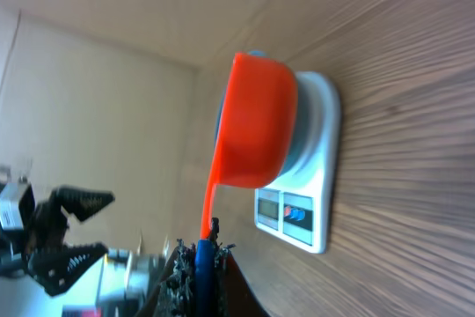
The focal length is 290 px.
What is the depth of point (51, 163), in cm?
100.0
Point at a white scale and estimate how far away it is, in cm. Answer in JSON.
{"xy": [293, 202], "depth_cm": 35.6}
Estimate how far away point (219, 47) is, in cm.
87.3
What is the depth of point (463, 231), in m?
0.197
